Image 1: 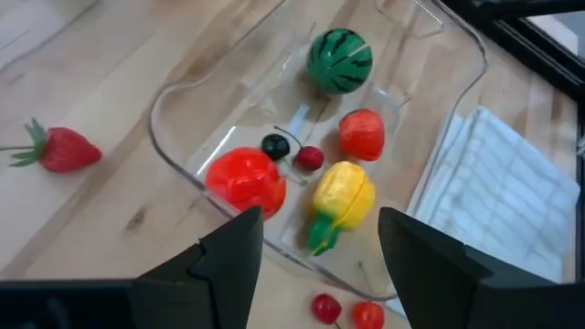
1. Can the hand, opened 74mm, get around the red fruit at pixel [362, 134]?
yes
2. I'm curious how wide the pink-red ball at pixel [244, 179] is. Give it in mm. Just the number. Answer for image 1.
56
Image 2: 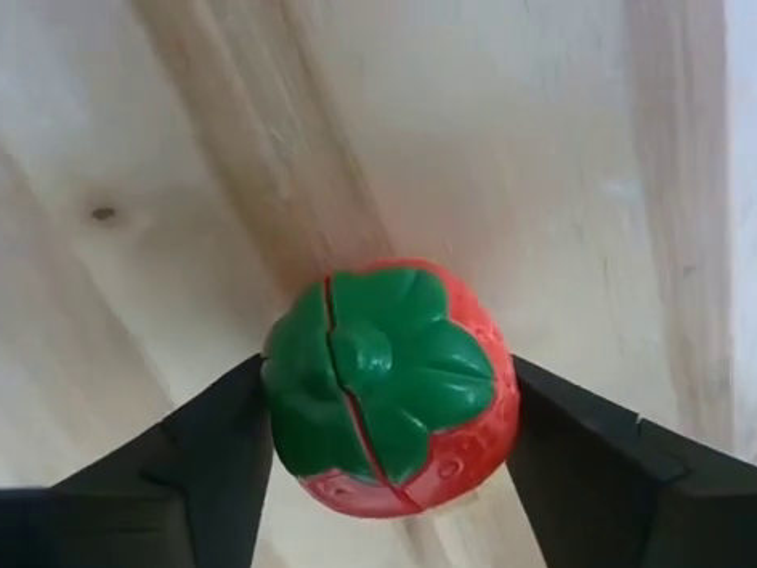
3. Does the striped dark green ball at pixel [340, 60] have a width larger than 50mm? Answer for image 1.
yes
